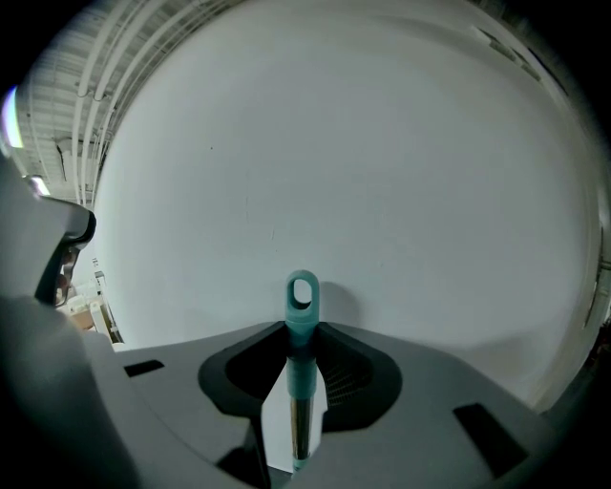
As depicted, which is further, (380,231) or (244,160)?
(244,160)

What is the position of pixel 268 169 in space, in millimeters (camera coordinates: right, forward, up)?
(-33, 119, 70)

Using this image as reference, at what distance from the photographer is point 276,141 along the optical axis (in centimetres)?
11.5

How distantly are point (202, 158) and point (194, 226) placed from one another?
0.289 feet

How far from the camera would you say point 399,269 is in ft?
0.317

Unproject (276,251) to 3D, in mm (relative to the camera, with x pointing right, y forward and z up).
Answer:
(-24, 120, -4)

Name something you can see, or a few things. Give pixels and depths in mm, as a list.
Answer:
- mop handle (301, 329): 94 mm

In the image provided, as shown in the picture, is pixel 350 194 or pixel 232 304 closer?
pixel 350 194

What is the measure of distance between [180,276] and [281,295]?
14.3 cm

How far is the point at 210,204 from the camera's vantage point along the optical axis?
13.8 centimetres

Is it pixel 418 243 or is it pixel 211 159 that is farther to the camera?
pixel 211 159

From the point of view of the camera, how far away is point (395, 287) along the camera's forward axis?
0.322 feet

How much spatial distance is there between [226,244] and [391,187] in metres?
0.153

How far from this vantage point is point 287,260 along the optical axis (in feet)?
0.388

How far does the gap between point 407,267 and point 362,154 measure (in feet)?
0.310

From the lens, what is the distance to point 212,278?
0.136 metres

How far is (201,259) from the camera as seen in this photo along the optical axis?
140 mm

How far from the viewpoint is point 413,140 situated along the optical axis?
8.5 cm
